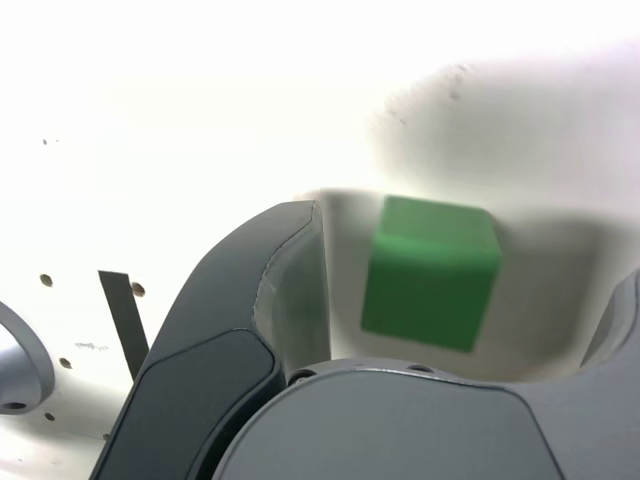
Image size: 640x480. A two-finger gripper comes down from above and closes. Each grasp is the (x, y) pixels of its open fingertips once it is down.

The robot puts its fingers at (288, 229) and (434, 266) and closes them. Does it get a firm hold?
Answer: No

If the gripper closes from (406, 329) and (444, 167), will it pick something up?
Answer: Yes

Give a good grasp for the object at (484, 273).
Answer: [[348, 245], [506, 268]]

